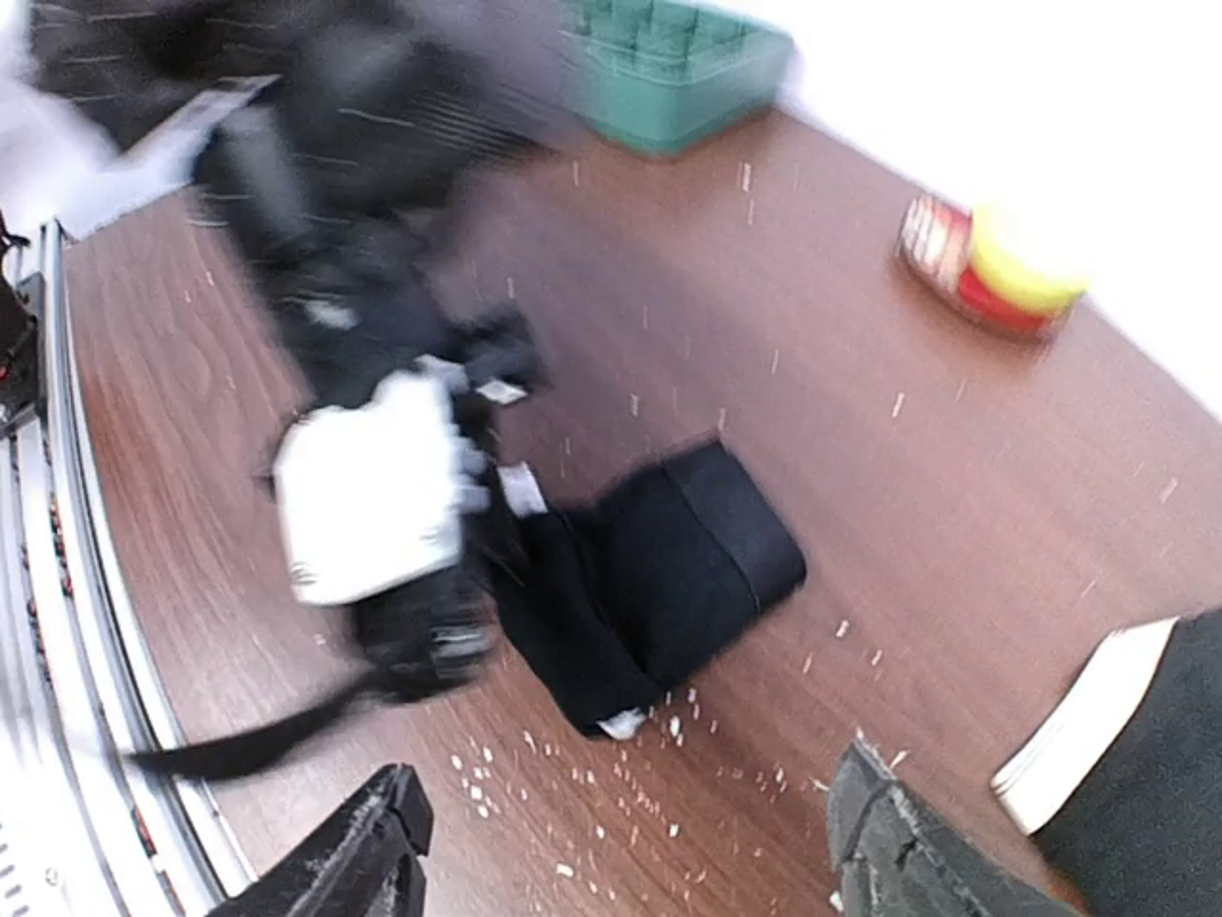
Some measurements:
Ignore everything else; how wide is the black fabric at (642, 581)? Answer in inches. 3.5 in or so.
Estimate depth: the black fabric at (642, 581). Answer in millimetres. Looks like 270 mm.
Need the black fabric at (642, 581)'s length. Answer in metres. Best guess, 0.126 m.
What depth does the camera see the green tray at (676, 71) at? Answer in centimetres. It's roughly 44.4 cm from the lens.
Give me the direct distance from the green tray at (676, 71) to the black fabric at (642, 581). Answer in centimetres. My estimate is 39.4 cm.
